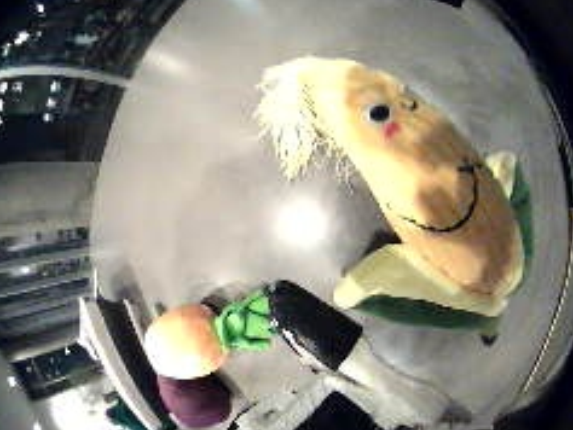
[INFO] distance from camera to point (284,240) (centimeters): 15.1
[INFO] point (165,363) camera distance (centimeters): 11.4
[INFO] point (238,158) distance from lens (centimeters): 16.9
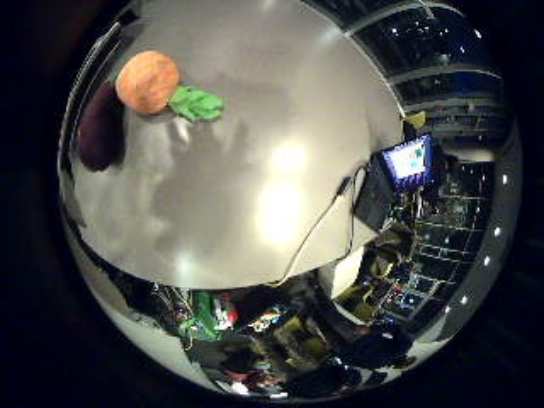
[INFO] distance from camera to point (402,124) (centimeters): 147.2
[INFO] point (332,281) camera distance (centimeters): 98.5
[INFO] point (308,240) distance from lens (centimeters): 28.5
